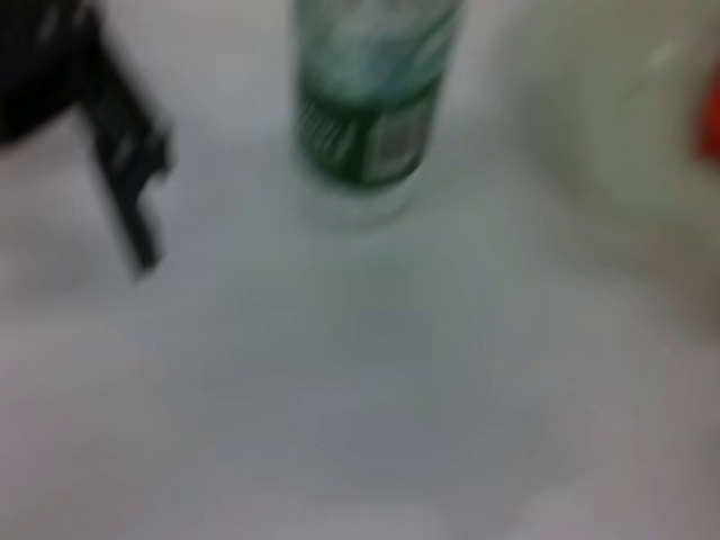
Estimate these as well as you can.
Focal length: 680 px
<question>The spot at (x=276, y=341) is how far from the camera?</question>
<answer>~291 mm</answer>
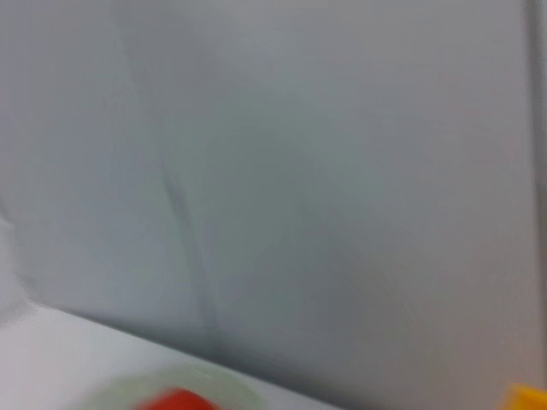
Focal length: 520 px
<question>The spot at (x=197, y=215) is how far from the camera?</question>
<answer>~609 mm</answer>
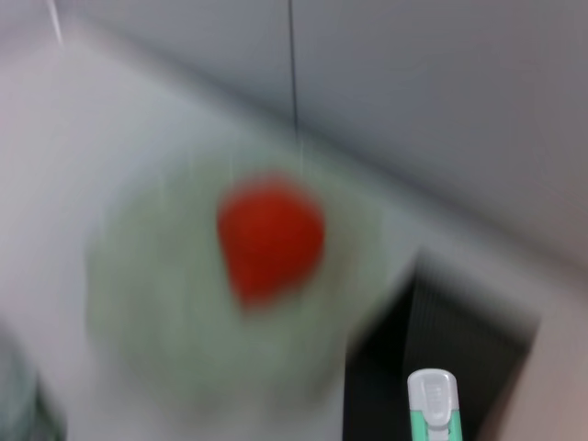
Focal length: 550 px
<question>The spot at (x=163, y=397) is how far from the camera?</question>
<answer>~425 mm</answer>
